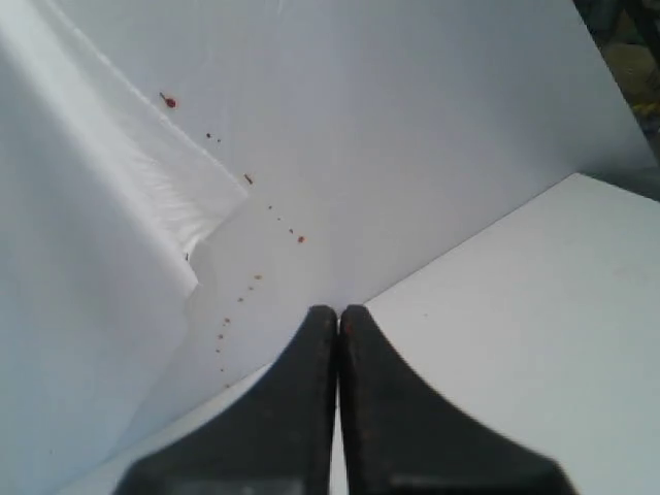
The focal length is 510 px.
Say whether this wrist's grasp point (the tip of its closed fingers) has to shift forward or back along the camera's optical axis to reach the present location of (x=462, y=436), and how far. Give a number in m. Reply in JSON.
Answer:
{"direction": "back", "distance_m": 0.056}

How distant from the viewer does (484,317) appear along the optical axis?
0.518 m

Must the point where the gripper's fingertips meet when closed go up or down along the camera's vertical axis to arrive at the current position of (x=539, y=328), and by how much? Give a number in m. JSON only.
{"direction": "down", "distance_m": 0.056}

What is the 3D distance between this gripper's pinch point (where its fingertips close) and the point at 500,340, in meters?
0.390

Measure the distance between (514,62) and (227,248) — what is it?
17.38 inches

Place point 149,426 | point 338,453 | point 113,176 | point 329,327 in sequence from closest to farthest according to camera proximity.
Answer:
point 329,327 < point 338,453 < point 113,176 < point 149,426

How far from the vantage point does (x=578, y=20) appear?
0.605 meters

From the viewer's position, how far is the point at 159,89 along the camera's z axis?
2.058 ft

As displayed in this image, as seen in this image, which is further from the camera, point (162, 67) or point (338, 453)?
point (162, 67)

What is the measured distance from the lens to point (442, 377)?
47.4cm

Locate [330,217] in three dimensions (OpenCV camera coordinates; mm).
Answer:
(2, -14, 698)

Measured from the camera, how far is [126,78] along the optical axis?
62.1 centimetres

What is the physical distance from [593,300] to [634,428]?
0.143m

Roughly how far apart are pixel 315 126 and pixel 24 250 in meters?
0.417

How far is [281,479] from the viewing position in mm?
51

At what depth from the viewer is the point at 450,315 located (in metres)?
0.561

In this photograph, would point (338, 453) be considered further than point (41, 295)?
No

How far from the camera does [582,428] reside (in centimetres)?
34.1

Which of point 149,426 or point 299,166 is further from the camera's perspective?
point 149,426

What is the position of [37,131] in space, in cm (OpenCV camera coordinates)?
(-34.1, -11.2, 60.0)

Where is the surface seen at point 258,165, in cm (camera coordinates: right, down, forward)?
(-9.3, -8.2, 66.8)

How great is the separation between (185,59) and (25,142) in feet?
0.700

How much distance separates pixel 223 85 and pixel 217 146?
0.078 m

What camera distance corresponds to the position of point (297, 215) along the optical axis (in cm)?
69.6

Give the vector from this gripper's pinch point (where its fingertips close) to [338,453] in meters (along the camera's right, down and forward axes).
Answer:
(0.008, 0.175, 0.353)

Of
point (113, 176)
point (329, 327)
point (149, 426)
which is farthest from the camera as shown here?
point (149, 426)

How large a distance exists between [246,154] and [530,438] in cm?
46.1
